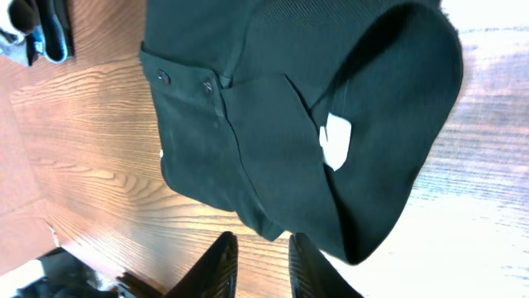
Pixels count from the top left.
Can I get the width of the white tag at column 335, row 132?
18 millimeters
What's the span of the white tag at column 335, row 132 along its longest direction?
32 millimeters
